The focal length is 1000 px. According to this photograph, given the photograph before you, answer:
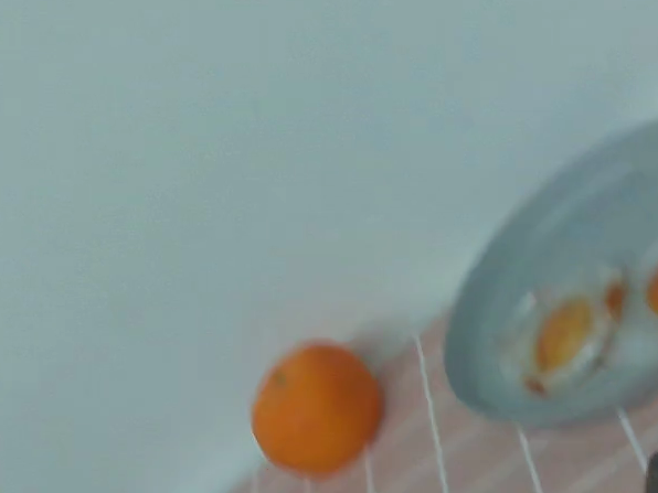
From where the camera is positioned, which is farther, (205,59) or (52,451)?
(52,451)

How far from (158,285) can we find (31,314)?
8.3 centimetres

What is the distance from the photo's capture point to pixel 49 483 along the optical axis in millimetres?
694

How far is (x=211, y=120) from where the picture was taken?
1.859 ft

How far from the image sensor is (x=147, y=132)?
0.568 meters

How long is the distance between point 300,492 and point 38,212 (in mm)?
230

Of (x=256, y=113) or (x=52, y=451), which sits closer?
(x=256, y=113)

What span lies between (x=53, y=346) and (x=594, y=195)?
0.345 m

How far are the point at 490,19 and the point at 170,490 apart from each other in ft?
1.270

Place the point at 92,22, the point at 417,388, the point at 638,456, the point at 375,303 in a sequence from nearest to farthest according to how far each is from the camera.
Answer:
the point at 638,456
the point at 92,22
the point at 417,388
the point at 375,303

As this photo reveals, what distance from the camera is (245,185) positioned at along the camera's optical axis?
588 millimetres

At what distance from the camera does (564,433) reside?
1.498 ft

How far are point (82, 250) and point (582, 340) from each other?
0.302 metres

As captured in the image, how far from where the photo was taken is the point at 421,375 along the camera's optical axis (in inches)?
23.05

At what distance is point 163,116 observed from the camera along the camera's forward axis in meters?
0.564

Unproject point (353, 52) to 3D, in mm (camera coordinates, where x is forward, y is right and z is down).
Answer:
(552, 14, -106)

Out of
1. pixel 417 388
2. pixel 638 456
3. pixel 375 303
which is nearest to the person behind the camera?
pixel 638 456

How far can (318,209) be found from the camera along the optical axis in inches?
23.51

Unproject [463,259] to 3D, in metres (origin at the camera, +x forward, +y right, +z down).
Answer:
(0.618, 0.083, 0.008)

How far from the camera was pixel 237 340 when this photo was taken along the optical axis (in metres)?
0.641

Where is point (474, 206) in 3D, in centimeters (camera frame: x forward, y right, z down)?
(60.2, 8.7, -2.4)

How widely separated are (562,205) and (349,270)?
0.134m

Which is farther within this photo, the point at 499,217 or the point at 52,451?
the point at 52,451
